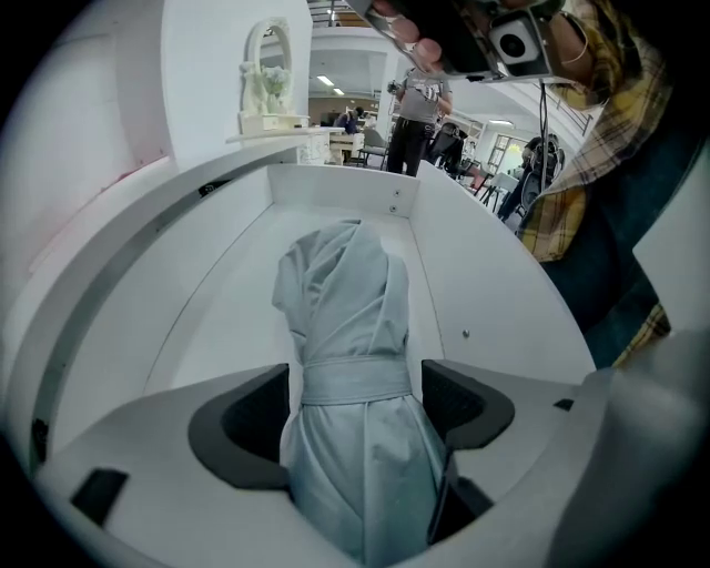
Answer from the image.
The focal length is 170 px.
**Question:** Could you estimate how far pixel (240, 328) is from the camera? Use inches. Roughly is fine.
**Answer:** 6 inches

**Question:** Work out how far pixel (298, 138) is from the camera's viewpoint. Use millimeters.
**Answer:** 222 millimeters

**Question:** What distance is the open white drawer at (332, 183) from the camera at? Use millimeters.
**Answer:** 282 millimeters

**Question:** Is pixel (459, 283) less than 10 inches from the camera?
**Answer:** yes

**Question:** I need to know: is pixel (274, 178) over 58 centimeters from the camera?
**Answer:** no

